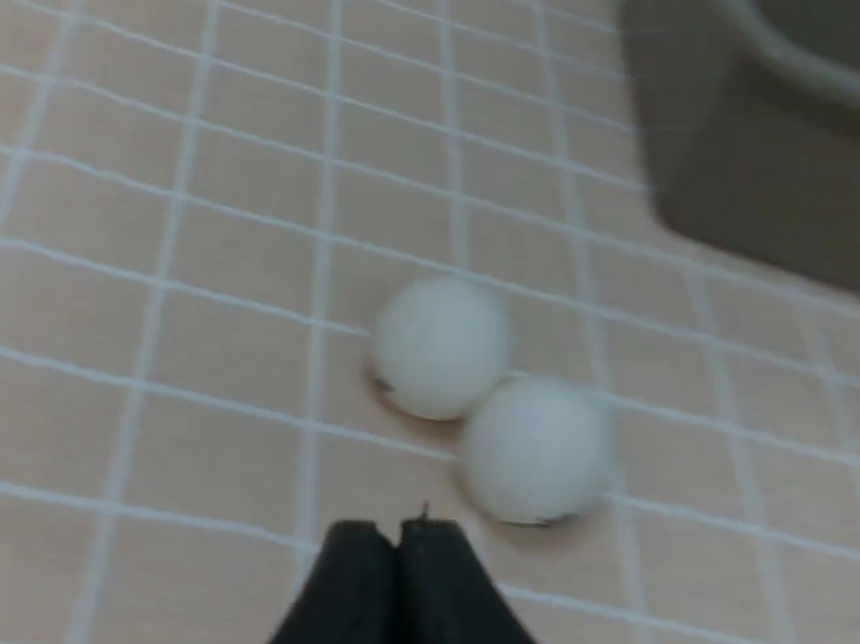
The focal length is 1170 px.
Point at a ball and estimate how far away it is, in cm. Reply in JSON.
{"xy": [443, 342], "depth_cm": 30.2}
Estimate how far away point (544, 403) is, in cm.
29.7
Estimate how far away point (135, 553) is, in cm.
26.4
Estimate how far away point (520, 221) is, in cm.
40.9
